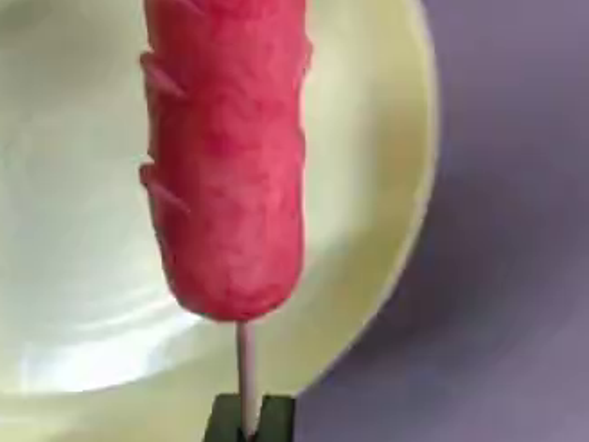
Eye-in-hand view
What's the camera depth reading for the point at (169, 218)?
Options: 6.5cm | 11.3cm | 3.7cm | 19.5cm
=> 11.3cm
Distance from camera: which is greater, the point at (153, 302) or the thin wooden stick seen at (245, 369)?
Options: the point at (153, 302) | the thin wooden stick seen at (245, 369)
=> the point at (153, 302)
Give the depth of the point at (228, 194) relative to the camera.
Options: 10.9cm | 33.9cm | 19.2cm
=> 10.9cm
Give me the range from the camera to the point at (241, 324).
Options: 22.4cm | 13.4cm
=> 13.4cm
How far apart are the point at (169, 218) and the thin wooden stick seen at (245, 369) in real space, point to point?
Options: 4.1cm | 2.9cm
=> 4.1cm
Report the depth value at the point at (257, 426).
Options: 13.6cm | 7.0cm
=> 13.6cm
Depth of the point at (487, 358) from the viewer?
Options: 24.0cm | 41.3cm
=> 24.0cm
